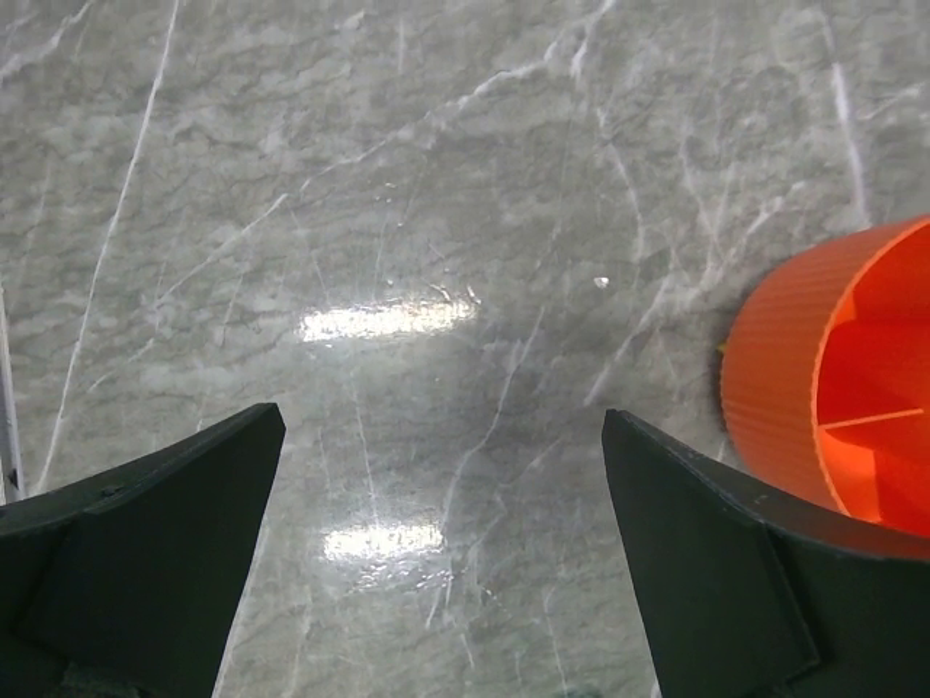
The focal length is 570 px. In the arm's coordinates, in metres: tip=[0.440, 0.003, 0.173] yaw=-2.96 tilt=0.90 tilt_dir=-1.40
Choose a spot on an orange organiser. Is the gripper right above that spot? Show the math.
Orange organiser: at (795, 415)
Going straight down, the gripper lands at: (449, 392)
Gap right in the picture ≈ 0.138 m
Gap up in the picture ≈ -0.003 m
Picture right, in the arm's axes = (cos(yaw), sin(yaw)) = (cos(-2.96), sin(-2.96)) = (-0.984, -0.181)
Picture up, in the arm's axes = (-sin(yaw), cos(yaw)) = (0.181, -0.984)
Move = gap right · picture right + gap up · picture up = 0.138 · (-0.984, -0.181) + (-0.003) · (0.181, -0.984) = (-0.136, -0.022) m
Goal = tip + move = (0.440, 0.003) + (-0.136, -0.022) = (0.304, -0.019) m
Distance to move = √((-0.136)² + (-0.022)²) = 0.138 m
Lined up (within 0.02 m)? 0.138 ≥ 0.02, so no
